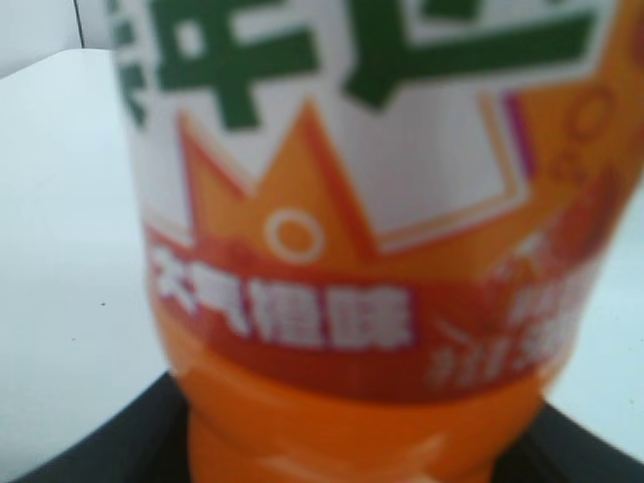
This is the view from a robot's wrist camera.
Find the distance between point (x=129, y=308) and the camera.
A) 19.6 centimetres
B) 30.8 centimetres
A)

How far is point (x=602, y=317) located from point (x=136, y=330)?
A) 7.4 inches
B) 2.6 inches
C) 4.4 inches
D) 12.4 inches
A)

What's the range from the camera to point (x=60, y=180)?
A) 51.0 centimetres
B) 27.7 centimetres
B)

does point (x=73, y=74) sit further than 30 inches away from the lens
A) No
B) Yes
A)

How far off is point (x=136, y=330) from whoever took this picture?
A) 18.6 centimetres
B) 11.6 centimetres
A)

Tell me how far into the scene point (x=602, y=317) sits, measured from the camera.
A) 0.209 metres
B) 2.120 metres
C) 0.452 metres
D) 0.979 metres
A)

